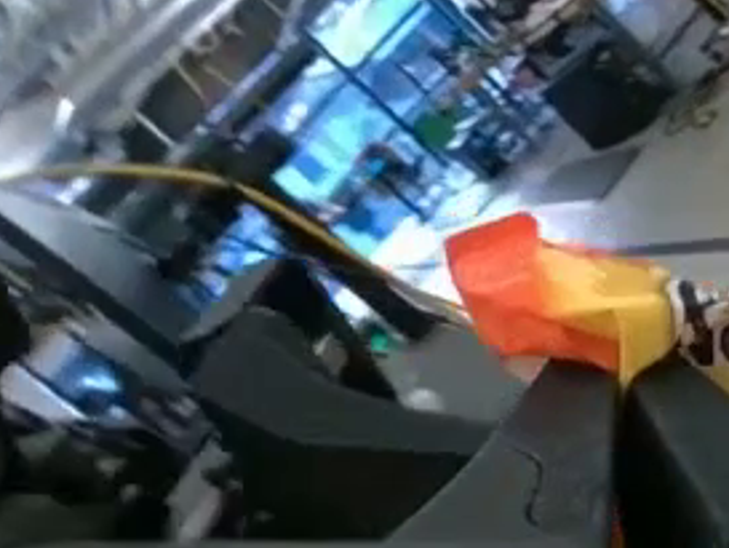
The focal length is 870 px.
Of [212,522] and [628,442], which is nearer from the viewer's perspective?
[628,442]

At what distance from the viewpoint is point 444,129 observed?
5523mm

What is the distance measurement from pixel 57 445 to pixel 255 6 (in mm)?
5479

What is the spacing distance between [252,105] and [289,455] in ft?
17.758

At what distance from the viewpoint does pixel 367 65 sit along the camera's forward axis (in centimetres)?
544.1

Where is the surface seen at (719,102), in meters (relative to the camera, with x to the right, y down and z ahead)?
(1.799, -0.866, 4.124)

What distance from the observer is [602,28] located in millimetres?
4991

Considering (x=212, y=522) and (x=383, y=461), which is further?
(x=212, y=522)

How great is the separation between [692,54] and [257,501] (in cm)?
508.2

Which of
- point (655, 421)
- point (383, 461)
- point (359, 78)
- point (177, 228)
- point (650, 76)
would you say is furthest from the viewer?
point (359, 78)

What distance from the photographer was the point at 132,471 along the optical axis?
184 mm

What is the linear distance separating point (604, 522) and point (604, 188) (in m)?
4.822

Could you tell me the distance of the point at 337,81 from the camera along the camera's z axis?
542.6cm

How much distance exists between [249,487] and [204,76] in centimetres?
546.4

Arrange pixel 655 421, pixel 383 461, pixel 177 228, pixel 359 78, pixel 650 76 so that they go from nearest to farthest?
pixel 655 421 → pixel 383 461 → pixel 177 228 → pixel 650 76 → pixel 359 78

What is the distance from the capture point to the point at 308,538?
7.37 inches

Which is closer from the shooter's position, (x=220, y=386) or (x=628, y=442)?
(x=628, y=442)

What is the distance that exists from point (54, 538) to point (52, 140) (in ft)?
17.065

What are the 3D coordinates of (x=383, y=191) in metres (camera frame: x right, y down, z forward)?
(0.135, -0.525, 5.526)

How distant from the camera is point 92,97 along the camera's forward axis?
200.94 inches

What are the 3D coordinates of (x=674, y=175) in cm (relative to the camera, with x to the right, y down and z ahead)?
(148.2, -47.0, 395.5)

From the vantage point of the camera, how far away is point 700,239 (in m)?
3.223

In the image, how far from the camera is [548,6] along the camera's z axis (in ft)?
16.996
